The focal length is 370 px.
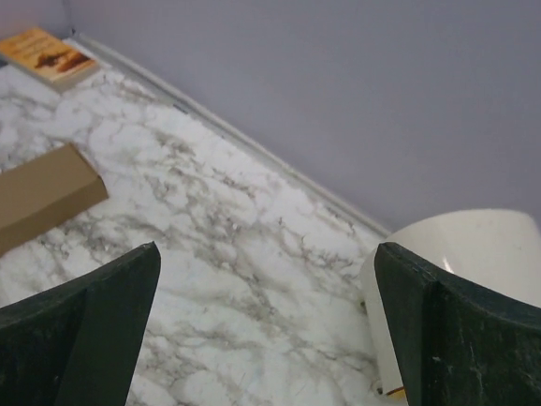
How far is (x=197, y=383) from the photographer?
0.495m

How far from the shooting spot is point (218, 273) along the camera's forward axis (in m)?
0.585

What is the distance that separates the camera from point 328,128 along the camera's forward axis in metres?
0.619

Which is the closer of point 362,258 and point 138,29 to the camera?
point 362,258

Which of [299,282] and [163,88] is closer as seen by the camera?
[299,282]

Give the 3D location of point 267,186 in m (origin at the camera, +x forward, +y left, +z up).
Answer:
(0.694, 0.006, 0.031)

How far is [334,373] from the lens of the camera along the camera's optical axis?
527mm

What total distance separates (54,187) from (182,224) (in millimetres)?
198

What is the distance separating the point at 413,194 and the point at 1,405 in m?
0.606

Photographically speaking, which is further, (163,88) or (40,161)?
(163,88)

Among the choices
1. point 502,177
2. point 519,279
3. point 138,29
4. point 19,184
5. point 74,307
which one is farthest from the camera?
point 138,29

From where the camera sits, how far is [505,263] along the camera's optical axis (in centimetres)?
37.4

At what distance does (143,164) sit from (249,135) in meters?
0.213

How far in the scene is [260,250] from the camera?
0.618m

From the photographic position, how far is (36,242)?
1.869 ft

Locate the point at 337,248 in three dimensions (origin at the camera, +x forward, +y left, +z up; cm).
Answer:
(64.2, -11.7, -8.0)

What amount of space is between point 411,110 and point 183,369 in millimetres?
476

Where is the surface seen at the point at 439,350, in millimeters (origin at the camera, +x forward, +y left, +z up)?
(91, -43, -37)

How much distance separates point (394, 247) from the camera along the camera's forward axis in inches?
5.22

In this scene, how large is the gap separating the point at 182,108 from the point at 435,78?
0.505m

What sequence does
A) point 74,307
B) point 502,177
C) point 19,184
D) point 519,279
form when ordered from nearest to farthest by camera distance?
point 74,307, point 519,279, point 502,177, point 19,184

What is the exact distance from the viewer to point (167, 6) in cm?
65.9

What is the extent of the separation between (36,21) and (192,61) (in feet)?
1.275
